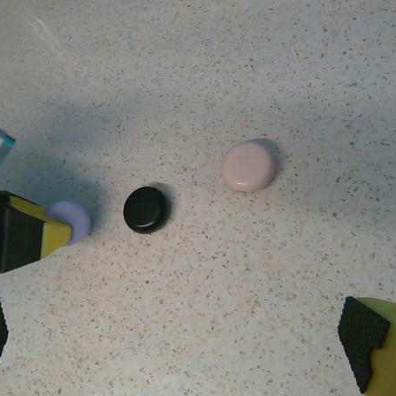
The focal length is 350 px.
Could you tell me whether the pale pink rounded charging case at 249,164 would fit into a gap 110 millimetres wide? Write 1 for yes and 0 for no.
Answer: 1
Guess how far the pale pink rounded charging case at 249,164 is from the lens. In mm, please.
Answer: 317 millimetres
